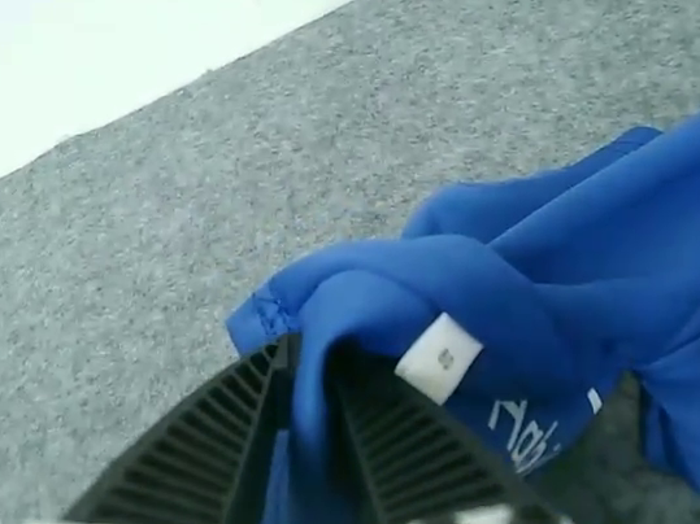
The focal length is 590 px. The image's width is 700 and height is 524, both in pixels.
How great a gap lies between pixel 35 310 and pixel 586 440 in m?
0.284

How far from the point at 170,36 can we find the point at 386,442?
35.3 cm

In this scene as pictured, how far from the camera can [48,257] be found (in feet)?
1.127

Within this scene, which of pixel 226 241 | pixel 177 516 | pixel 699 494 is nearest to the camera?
pixel 177 516

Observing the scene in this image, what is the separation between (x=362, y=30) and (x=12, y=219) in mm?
254

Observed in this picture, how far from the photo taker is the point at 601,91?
0.294 metres

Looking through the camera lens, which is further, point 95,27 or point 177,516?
point 95,27

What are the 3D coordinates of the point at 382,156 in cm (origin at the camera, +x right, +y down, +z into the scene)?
(1.7, -5.7, 31.2)

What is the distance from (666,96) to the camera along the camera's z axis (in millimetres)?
281

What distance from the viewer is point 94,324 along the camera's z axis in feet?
1.006

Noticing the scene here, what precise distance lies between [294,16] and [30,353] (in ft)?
0.870

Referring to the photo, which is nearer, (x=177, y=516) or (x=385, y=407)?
(x=177, y=516)

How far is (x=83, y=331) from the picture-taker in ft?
1.004

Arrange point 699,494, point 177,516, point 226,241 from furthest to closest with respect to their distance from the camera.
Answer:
1. point 226,241
2. point 699,494
3. point 177,516

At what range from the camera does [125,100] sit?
1.302 feet

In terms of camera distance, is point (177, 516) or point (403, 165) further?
point (403, 165)

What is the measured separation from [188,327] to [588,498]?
0.618 ft

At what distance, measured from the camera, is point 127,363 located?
287 millimetres

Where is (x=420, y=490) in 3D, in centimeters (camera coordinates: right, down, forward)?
(1.0, 3.3, 8.5)

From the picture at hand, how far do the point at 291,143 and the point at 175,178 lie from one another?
74 mm

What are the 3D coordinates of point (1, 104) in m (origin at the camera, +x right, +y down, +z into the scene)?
(-0.224, -0.101, 0.374)

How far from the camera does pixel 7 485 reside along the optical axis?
0.887 ft

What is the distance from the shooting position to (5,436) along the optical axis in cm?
28.5
